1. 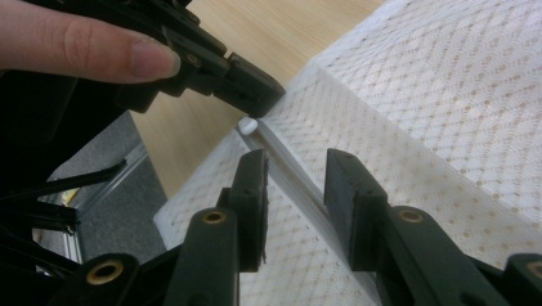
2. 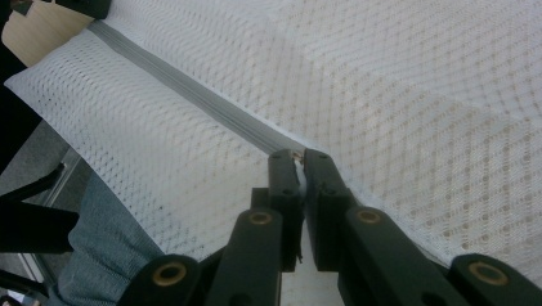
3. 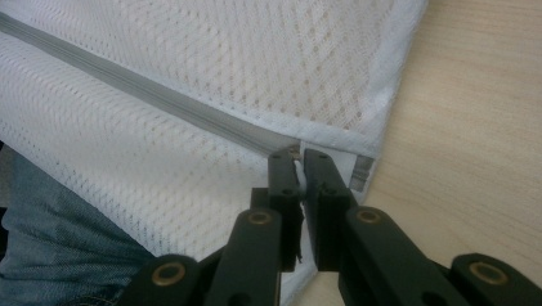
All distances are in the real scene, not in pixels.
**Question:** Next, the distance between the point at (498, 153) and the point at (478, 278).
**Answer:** I get 86 millimeters.

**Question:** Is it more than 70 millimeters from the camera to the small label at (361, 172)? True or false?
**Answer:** True.

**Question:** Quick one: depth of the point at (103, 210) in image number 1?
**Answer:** Roughly 1143 millimeters.

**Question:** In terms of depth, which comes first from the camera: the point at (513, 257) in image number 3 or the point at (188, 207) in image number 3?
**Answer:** The point at (513, 257) in image number 3 is closer to the camera.

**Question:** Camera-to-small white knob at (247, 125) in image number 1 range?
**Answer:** I'd say 167 millimeters.

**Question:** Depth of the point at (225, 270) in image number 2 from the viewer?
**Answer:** 54 millimeters or so.

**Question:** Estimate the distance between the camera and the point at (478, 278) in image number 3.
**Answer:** It's 53 millimeters away.

